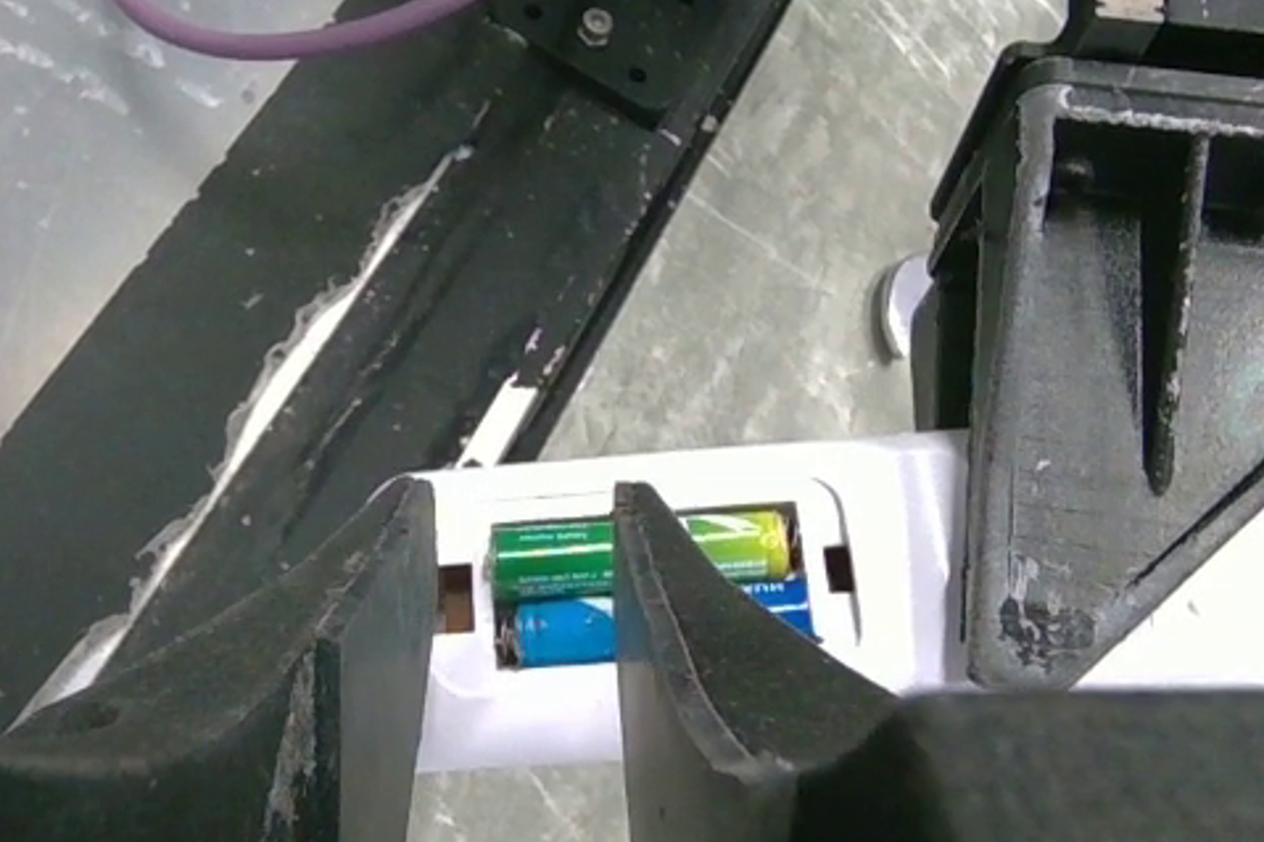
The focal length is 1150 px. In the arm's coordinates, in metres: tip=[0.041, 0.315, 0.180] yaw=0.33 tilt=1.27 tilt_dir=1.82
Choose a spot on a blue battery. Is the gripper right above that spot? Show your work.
Blue battery: at (560, 634)
Where the gripper would land: (488, 544)
Gap right in the image ≈ 0.010 m
Gap up in the image ≈ -0.013 m
Image right, in the arm's axes = (cos(yaw), sin(yaw)) = (cos(0.33), sin(0.33)) = (0.946, 0.324)
Image up, in the arm's axes = (-sin(yaw), cos(yaw)) = (-0.324, 0.946)
Move = gap right · image right + gap up · image up = 0.010 · (0.946, 0.324) + (-0.013) · (-0.324, 0.946) = (0.014, -0.009) m
New position = tip + move = (0.041, 0.315) + (0.014, -0.009) = (0.055, 0.306) m
Distance to move = √(0.014² + (-0.009)²) = 0.017 m
Lined up (within 0.02 m)? 0.017 < 0.02, so yes
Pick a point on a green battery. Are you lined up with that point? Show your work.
Green battery: at (544, 555)
Where the gripper would land: (488, 544)
Gap right in the image ≈ 0.008 m
Gap up in the image ≈ -0.002 m
Image right, in the arm's axes = (cos(yaw), sin(yaw)) = (cos(0.33), sin(0.33)) = (0.946, 0.324)
Image up, in the arm's axes = (-sin(yaw), cos(yaw)) = (-0.324, 0.946)
Move = gap right · image right + gap up · image up = 0.008 · (0.946, 0.324) + (-0.002) · (-0.324, 0.946) = (0.008, 0.001) m
New position = tip + move = (0.041, 0.315) + (0.008, 0.001) = (0.049, 0.316) m
Distance to move = √(0.008² + 0.001²) = 0.008 m
Lined up (within 0.02 m)? 0.008 < 0.02, so yes
